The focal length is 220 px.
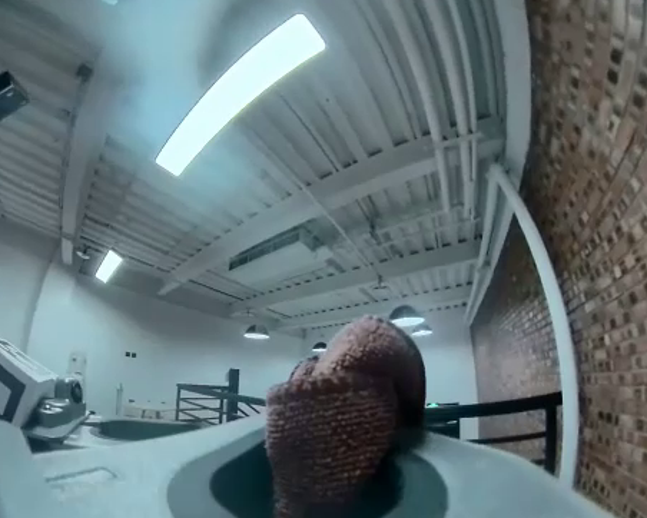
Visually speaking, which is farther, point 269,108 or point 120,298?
point 120,298

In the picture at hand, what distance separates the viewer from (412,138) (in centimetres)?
174.1

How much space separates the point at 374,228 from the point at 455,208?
2.914ft

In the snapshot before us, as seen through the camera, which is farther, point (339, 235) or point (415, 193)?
point (339, 235)

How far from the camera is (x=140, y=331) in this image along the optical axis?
3.295 metres

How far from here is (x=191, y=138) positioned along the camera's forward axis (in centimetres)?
108.1

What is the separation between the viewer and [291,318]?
5864 mm

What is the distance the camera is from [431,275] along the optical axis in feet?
13.128

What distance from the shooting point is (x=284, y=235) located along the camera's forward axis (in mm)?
2740

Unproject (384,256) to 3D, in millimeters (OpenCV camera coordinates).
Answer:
(962, -49, 3421)

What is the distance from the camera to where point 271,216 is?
7.664ft

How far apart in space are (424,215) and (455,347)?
4702 millimetres

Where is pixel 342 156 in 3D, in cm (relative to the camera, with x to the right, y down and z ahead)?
(17.5, -92.7, 193.7)

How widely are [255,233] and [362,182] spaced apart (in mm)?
1261

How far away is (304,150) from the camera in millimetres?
1881

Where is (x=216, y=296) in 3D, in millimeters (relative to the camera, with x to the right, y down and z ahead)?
(-2563, 844, 4820)

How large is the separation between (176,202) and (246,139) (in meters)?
1.215

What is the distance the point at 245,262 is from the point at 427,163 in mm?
2436

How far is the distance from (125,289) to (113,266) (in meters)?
1.636

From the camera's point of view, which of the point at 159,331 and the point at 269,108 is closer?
the point at 269,108

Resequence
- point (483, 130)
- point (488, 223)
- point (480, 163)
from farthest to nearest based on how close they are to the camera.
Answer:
point (488, 223) > point (480, 163) > point (483, 130)

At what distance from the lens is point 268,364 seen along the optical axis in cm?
548.4

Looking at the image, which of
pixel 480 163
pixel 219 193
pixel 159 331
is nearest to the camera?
pixel 480 163
